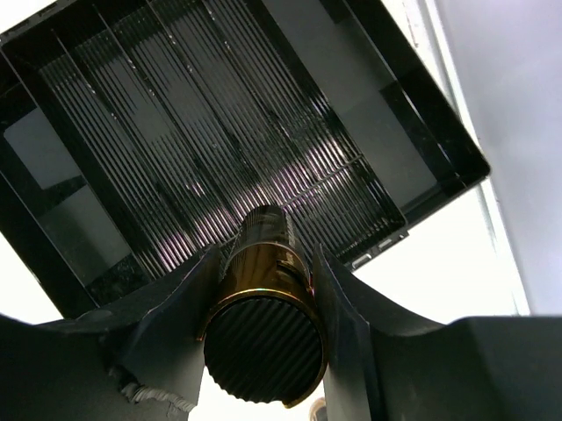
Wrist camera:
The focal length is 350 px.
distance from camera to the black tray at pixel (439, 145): 34.3 centimetres
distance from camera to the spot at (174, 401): 8.6 centimetres
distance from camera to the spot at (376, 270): 34.5 centimetres
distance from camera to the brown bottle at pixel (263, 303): 10.0 centimetres
